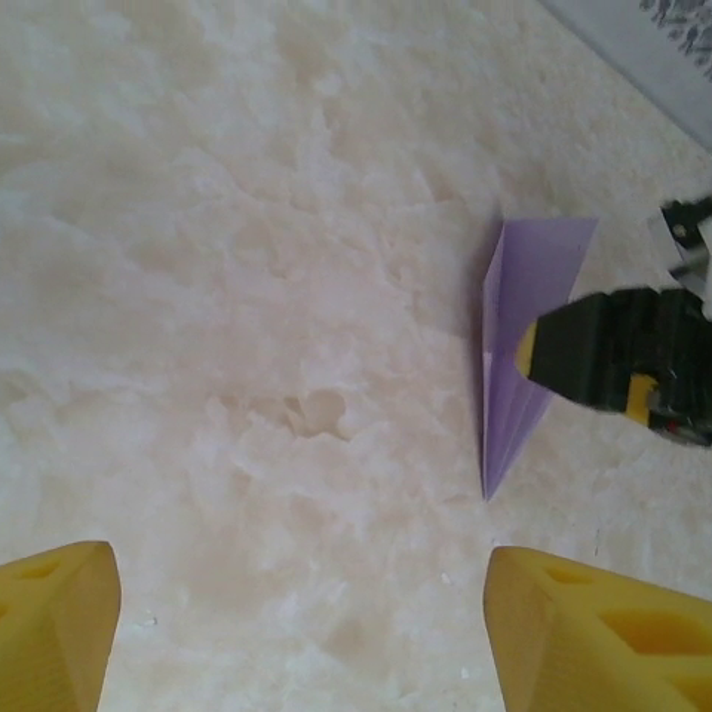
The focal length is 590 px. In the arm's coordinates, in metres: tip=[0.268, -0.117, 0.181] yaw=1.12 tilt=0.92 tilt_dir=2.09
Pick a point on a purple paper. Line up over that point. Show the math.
Purple paper: at (539, 252)
Where the gripper would land: (46, 538)
Offset right in the image: about 0.294 m
Offset up in the image: about 0.187 m
Image right, in the arm's axes = (cos(yaw), sin(yaw)) = (cos(1.12), sin(1.12)) = (0.436, 0.900)
Image up, in the arm's axes = (-sin(yaw), cos(yaw)) = (-0.900, 0.436)
Move = offset right * image right + offset up * image up = 0.294 * (0.436, 0.900) + 0.187 * (-0.900, 0.436) = (-0.040, 0.346) m
New position = tip + move = (0.268, -0.117) + (-0.040, 0.346) = (0.228, 0.229) m
Length of the move = sqrt((-0.040)^2 + 0.346^2) = 0.348 m
Lined up before the move (within 0.02 m)? 0.348 >= 0.02, so no
